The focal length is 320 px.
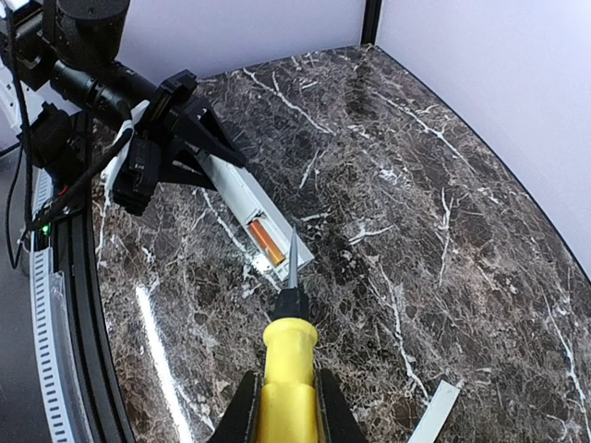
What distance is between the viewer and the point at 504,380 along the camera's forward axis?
30.4 cm

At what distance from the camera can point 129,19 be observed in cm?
48.1

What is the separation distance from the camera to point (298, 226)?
0.43 metres

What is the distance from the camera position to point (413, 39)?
0.62 m

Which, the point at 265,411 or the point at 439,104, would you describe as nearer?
the point at 265,411

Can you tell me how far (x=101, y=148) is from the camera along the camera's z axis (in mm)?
521

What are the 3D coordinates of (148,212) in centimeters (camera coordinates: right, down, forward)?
(-20.7, -1.4, 44.2)

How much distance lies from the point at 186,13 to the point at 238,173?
48.3 centimetres

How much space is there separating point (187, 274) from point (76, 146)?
37.8 centimetres

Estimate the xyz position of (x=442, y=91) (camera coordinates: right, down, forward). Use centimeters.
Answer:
(34.9, -29.2, 60.8)

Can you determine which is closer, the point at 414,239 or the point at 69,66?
the point at 69,66

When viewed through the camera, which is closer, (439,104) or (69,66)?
(69,66)

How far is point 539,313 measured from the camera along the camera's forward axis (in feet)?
1.14

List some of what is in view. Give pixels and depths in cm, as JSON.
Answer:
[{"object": "small screwdriver", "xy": [288, 346], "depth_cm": 9.2}]

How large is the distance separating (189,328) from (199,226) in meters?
0.14

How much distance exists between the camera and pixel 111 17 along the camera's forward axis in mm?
163

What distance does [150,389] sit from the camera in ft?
1.02

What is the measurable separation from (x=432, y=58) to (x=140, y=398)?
0.81 meters
